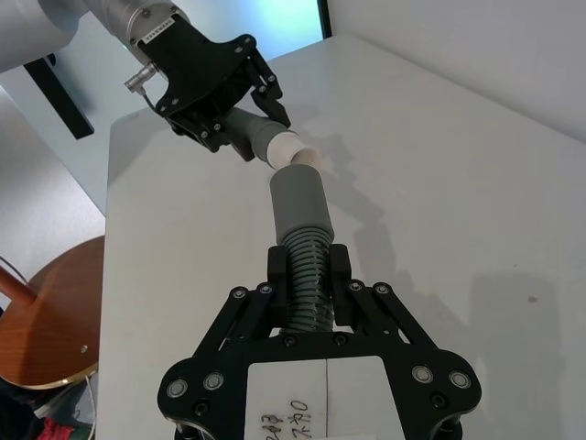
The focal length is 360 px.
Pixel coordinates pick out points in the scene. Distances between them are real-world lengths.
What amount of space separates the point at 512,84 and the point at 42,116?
924mm

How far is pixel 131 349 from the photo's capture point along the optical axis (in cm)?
32.9

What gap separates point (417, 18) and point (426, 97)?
0.135 metres

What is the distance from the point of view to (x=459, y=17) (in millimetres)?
440

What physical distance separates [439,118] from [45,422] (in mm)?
1328

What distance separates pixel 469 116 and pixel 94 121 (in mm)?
812

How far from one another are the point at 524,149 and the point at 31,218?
8.072 ft

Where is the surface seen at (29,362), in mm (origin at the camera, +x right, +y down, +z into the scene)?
(-556, 299, 748)

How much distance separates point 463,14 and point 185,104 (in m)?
0.371

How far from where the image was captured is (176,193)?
49.2 centimetres

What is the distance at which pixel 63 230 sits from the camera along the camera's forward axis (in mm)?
1908

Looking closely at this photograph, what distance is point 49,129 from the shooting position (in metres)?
0.838

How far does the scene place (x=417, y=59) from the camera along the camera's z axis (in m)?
0.549

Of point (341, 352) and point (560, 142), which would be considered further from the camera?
point (560, 142)

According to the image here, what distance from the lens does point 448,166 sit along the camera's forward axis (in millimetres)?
371

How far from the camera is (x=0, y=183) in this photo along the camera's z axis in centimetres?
243.0

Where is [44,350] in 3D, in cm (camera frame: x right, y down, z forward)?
(-53.3, 27.8, 75.9)

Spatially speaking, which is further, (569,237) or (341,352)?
(569,237)

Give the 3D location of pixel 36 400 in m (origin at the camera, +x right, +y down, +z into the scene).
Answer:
(-0.787, 0.549, 1.086)

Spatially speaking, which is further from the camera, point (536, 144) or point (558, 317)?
point (536, 144)

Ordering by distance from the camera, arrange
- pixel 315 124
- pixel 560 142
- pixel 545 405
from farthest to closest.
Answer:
pixel 315 124, pixel 560 142, pixel 545 405

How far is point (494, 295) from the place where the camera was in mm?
267

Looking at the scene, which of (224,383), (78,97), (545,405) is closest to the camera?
(224,383)
